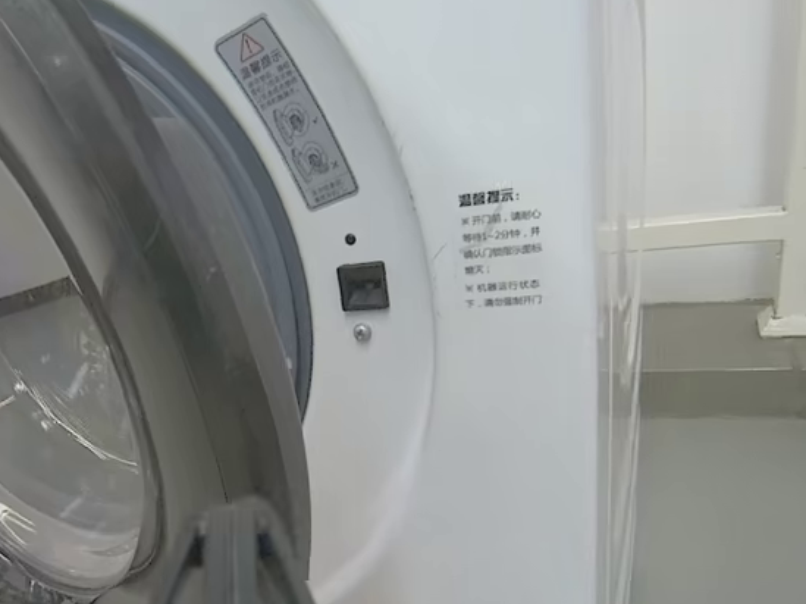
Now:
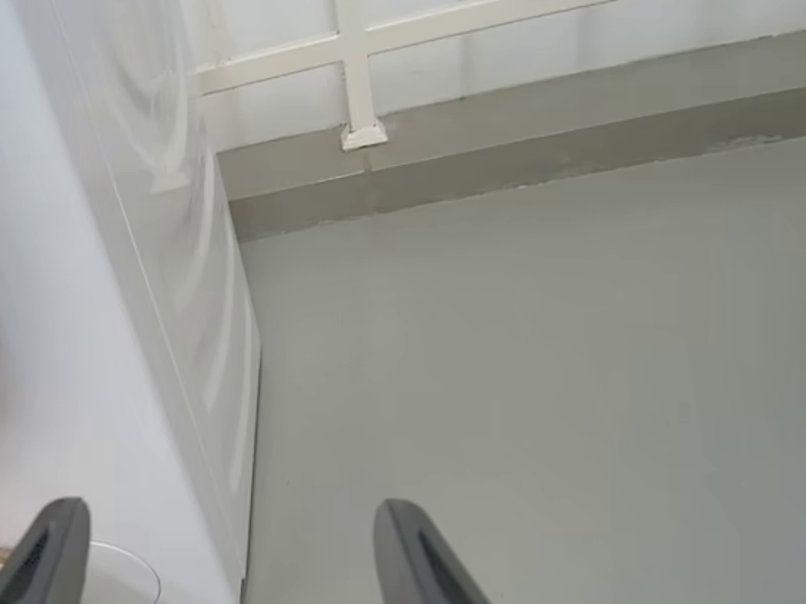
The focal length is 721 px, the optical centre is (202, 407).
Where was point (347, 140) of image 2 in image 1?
[767, 325]
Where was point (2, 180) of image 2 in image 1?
[496, 422]
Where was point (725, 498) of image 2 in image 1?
out of view
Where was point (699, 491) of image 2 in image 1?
out of view
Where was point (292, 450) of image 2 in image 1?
out of view
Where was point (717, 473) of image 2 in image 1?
out of view
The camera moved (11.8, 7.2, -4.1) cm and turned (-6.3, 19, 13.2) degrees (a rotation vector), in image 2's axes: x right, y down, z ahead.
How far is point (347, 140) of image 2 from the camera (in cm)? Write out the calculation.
Match in image 1: (767, 325)
Lens distortion: too large to triangulate
Depth by eye ≈ 115.5 cm
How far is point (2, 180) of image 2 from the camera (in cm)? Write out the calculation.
Match in image 1: (496, 422)
Lens distortion: small
Without the rotation = (496, 422) rotated by (6.3, -19, -13.2) degrees = (232, 307)
Shift in x = 232 - 2 = 230 px
Pixels from centre = 232 - 202 = 30 px
Depth = (focal length * move right - pixels from centre * move ahead) / shift = (721 * 11.8 - 30 * (-4.1)) / 230 = (8507.8 - (-123)) / 230 = 8630.8 / 230 = 37.5 cm
